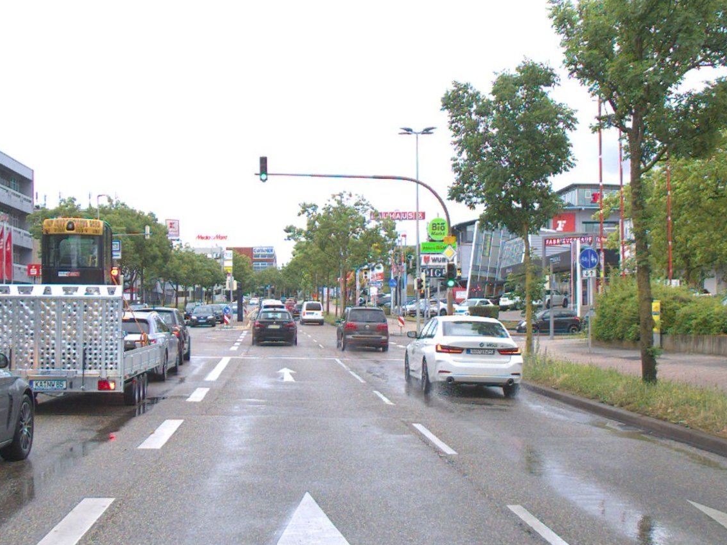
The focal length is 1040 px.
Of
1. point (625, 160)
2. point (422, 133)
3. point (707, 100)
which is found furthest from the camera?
point (422, 133)

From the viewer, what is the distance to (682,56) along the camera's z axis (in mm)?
15528

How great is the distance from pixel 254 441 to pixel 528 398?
314 inches

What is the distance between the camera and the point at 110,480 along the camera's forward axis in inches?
360

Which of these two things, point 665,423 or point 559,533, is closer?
point 559,533

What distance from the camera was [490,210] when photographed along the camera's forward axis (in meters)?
26.0

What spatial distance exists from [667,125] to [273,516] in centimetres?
1154

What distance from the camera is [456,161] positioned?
2735cm

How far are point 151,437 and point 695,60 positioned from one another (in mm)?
11024

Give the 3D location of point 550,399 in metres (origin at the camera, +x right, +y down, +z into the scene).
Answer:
(3.37, 2.20, 19.00)

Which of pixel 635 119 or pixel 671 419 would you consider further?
pixel 635 119

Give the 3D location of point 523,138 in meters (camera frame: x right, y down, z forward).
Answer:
(3.88, -3.11, 25.76)

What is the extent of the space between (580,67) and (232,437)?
8.24 metres

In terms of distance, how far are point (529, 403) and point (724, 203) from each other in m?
36.3

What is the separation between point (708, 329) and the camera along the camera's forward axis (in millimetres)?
29540

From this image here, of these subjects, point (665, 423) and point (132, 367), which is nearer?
point (665, 423)

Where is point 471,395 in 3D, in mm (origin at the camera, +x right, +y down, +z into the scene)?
(2006, 2183, 19458)

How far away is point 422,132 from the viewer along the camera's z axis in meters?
55.2

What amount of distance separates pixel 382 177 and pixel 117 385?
2268cm

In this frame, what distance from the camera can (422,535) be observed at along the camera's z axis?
7107 millimetres

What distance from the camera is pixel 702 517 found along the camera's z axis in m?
7.96

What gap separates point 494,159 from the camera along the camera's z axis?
25.4 m

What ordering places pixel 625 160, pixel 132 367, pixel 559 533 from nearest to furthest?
pixel 559 533 → pixel 132 367 → pixel 625 160
